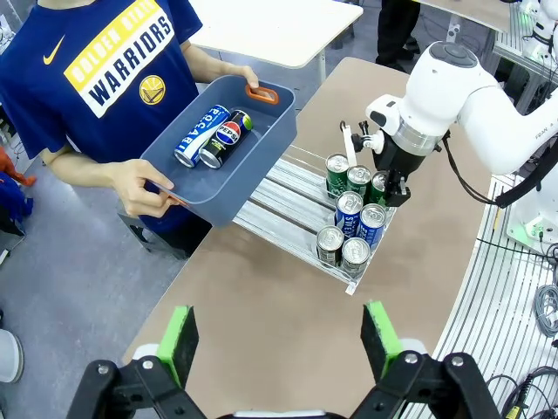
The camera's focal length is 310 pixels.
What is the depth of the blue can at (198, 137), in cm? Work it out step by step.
True size ≈ 14.3 cm
Endpoints: (180, 163), (222, 105)
Size in the image = sqrt((222 - 180)^2 + (163 - 105)^2) = 72 px
Distance from the camera = focal length * true size / size in the image = 310 * 14.3 / 72 = 61.6 cm
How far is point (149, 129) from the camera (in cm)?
62.8
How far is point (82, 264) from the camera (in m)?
1.804
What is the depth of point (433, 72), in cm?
35.1
